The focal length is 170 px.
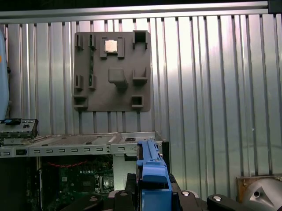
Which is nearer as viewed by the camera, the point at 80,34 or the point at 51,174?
the point at 51,174

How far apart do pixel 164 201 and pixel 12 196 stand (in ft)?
1.492

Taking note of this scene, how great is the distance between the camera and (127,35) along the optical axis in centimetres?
47.2

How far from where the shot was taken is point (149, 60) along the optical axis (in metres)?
0.472

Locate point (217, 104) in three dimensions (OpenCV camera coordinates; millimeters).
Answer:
(209, -8, 477)

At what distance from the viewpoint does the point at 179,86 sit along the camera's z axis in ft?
1.569

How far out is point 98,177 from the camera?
45.1 centimetres

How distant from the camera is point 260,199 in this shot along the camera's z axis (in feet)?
1.387

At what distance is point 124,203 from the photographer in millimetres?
95

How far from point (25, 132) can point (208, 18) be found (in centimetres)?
53.5

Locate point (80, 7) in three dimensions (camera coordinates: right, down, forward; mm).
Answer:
(-175, -286, 493)

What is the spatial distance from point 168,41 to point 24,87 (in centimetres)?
42.0

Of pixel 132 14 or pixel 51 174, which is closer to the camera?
pixel 51 174

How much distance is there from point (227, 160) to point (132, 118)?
0.938ft

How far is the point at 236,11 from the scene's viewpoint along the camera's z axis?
0.487m

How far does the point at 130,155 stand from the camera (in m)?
0.305

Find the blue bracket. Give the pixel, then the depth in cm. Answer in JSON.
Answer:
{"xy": [152, 169], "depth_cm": 12.5}

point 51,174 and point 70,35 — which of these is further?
point 70,35
